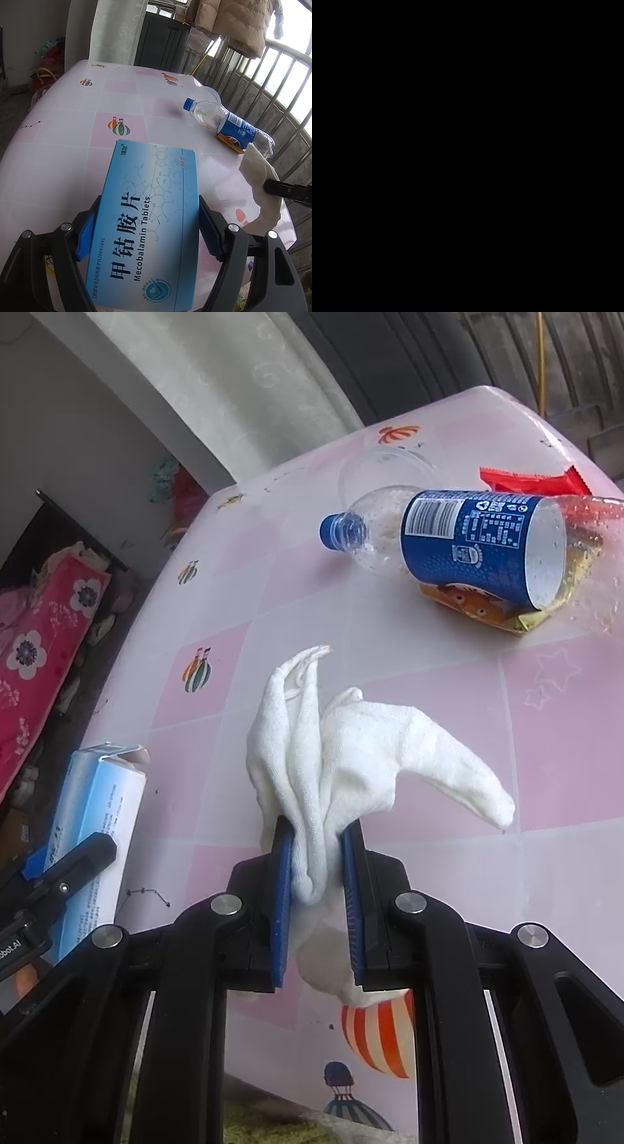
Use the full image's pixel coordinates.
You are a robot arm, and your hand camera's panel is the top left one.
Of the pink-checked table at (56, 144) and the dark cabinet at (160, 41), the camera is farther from the dark cabinet.
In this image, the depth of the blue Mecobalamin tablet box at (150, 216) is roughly 9.1 cm.
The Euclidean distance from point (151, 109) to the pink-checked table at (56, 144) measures 21.5 cm.
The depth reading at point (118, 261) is 6.8 cm.
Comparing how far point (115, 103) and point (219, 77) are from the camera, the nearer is point (115, 103).
